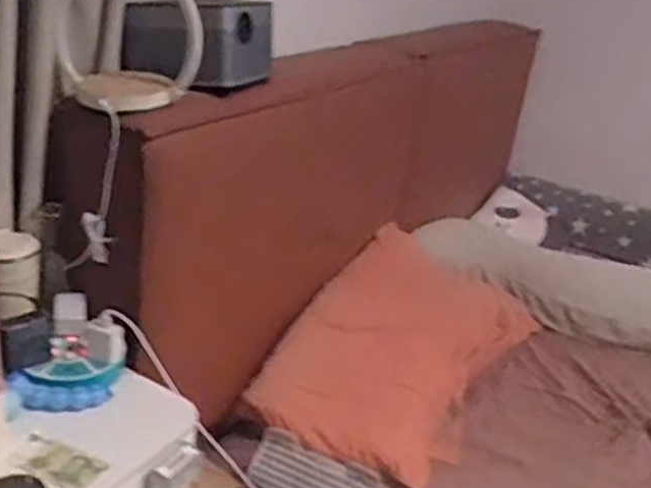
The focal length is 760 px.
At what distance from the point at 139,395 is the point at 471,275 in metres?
1.049

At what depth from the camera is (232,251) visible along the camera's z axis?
5.475ft

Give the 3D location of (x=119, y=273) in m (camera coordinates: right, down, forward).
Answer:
(-0.301, 0.043, 1.095)

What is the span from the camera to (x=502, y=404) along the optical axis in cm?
157.7

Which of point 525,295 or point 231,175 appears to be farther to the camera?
point 525,295

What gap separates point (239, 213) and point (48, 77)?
27.64 inches

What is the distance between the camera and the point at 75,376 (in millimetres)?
1009

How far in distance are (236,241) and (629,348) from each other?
929 mm

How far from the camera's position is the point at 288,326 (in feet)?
5.258

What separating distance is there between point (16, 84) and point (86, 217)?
0.667 feet

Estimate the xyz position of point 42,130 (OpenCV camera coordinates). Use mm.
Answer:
(-405, -162, 1063)

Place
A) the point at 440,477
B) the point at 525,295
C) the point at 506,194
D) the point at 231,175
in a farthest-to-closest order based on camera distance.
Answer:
the point at 506,194
the point at 525,295
the point at 231,175
the point at 440,477

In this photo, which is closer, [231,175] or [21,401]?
[21,401]

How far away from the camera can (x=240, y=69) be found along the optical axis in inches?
45.19

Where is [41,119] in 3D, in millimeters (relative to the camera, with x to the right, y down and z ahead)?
(-404, -177, 1058)

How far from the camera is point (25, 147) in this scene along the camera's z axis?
1.058 metres

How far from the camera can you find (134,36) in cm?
111.9

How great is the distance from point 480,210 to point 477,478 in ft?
3.534

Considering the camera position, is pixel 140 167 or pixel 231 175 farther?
pixel 231 175

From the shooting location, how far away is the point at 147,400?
1.081 metres

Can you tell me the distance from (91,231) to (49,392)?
23.0 cm

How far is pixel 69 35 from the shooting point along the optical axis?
1047 millimetres

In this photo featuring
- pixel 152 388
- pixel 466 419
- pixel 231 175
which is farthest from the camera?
pixel 231 175
